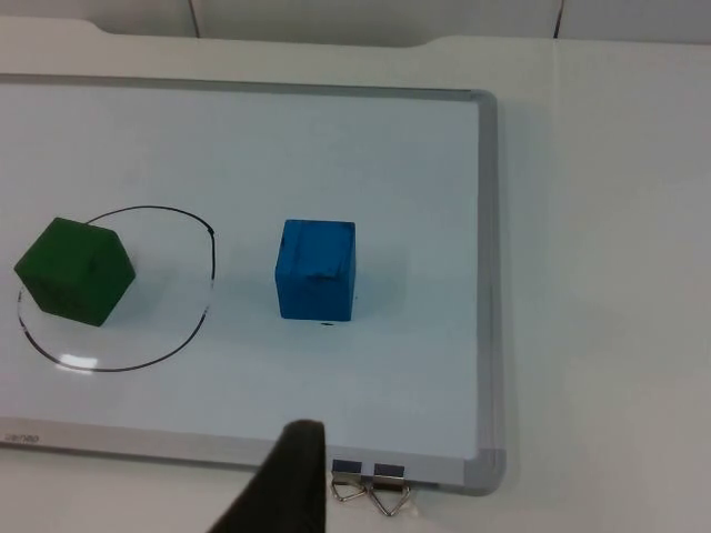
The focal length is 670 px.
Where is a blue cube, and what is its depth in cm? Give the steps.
Pixel: (314, 274)
Edge pixels: (315, 221), (315, 320)
Apparent size = 320 - 221 = 99 px
True size ~ 6.9 cm
Depth = focal length * true size / apparent size = 670 * 6.9 / 99 = 46.7 cm
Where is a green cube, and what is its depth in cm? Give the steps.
Pixel: (74, 271)
Edge pixels: (47, 312), (105, 229)
Apparent size = sqrt((105 - 47)**2 + (312 - 229)**2) = 101 px
True size ~ 7.1 cm
Depth = focal length * true size / apparent size = 670 * 7.1 / 101 = 47.1 cm
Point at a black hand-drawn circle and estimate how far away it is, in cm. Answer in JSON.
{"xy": [163, 208], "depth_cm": 56.1}
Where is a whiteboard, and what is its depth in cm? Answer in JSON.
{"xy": [201, 355], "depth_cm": 46.5}
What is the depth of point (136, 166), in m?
0.597
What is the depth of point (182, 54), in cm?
71.8
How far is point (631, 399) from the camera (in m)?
0.436
